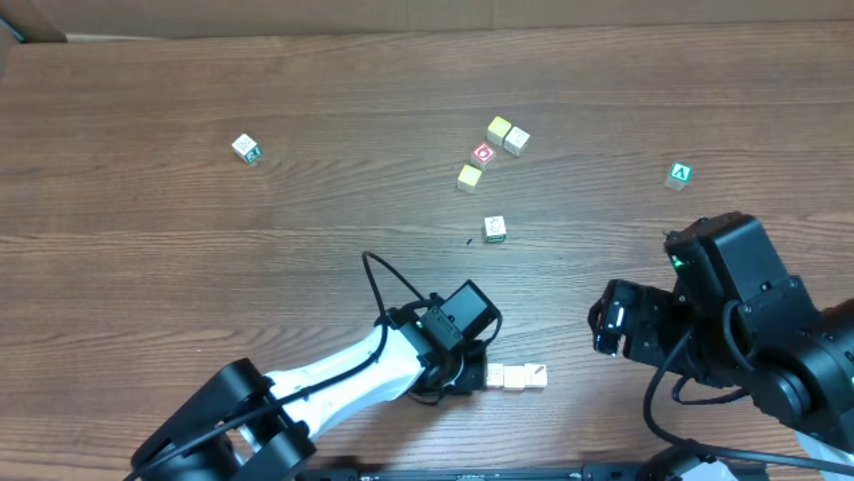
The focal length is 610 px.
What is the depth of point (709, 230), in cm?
42.3
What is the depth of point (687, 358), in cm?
48.7
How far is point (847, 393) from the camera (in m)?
0.345
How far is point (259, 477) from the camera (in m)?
0.426
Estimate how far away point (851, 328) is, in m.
0.359
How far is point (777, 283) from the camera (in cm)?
40.6
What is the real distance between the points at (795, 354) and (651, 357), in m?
0.170
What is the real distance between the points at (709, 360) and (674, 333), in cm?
4.6
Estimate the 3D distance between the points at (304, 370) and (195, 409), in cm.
8.8
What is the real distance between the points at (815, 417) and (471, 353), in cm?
46.0
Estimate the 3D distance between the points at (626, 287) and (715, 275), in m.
0.123
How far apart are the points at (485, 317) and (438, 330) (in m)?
0.058
